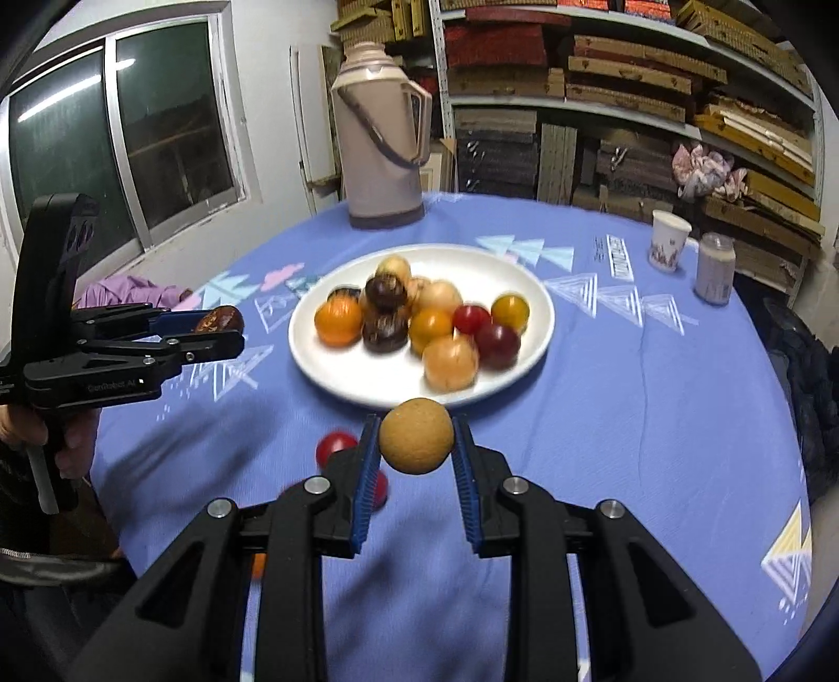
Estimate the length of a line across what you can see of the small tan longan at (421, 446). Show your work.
Real size ≈ 2.6 cm
Endpoints: (400, 404), (433, 470)
Apparent size = sqrt((433 - 400)^2 + (470 - 404)^2) = 74 px
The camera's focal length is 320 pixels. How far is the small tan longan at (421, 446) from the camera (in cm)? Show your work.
Distance from the camera = focal length * real size / apparent size = 320 * 2.6 / 74 = 11.2 cm
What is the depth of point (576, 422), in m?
0.22
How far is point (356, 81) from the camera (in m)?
0.41
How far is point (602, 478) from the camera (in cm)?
18.1
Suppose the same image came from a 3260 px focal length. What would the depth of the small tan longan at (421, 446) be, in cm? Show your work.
Distance from the camera = focal length * real size / apparent size = 3260 * 2.6 / 74 = 114.5 cm
